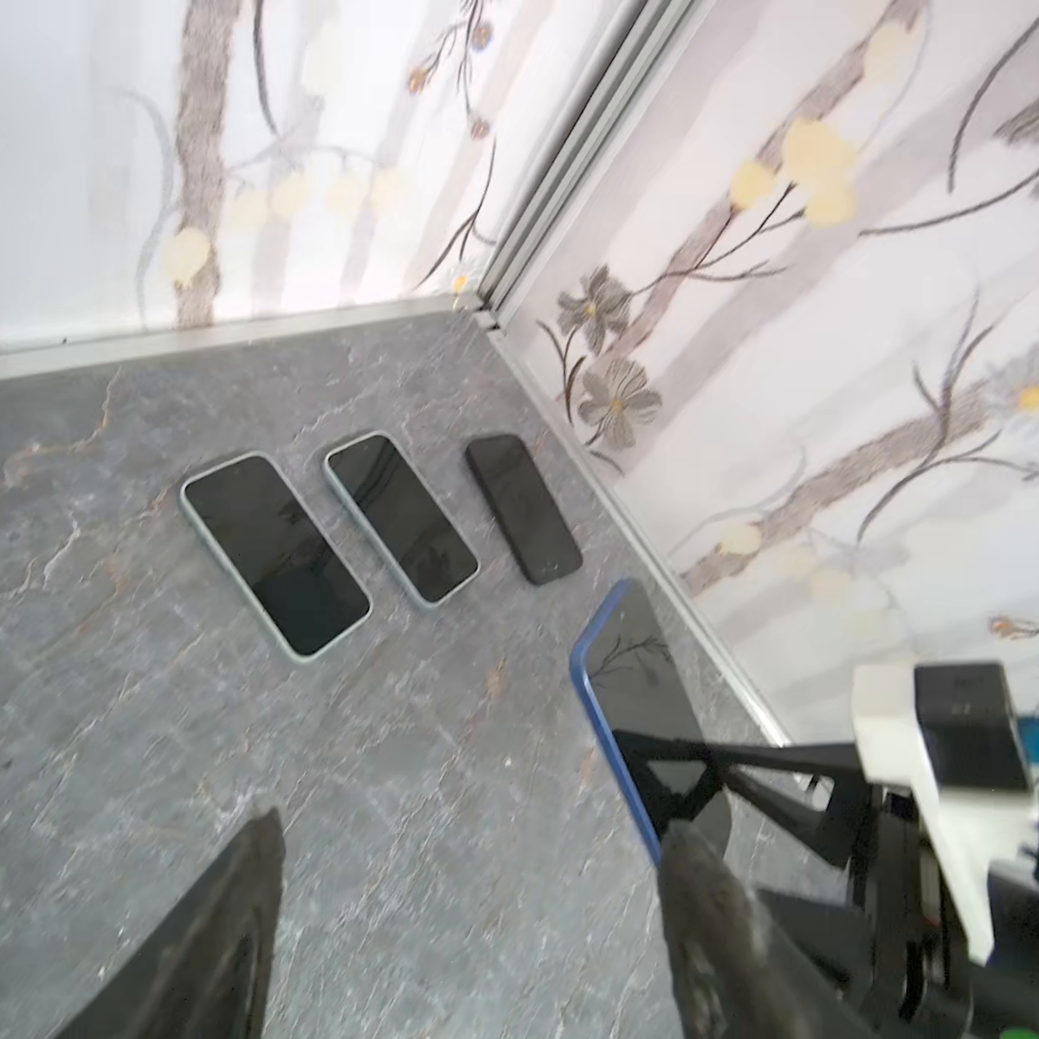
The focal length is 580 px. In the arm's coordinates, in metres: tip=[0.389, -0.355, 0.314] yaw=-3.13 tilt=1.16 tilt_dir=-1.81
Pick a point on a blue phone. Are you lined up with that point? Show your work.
Blue phone: at (622, 668)
Where the gripper would land if lowered vertically: (192, 930)
Error right in the picture ~ 0.123 m
Error up in the picture ~ 0.080 m
Picture right, in the arm's axes = (cos(yaw), sin(yaw)) = (cos(-3.13), sin(-3.13)) = (-1.000, -0.012)
Picture up, in the arm's axes = (-sin(yaw), cos(yaw)) = (0.012, -1.000)
Move = error right * picture right + error up * picture up = 0.123 * (-1.000, -0.012) + 0.080 * (0.012, -1.000) = (-0.122, -0.081) m
Goal = tip + move = (0.389, -0.355) + (-0.122, -0.081) = (0.267, -0.436) m
Distance to move = sqrt((-0.122)**2 + (-0.081)**2) = 0.146 m
Lined up (within 0.02 m)? 0.146 >= 0.02, so no
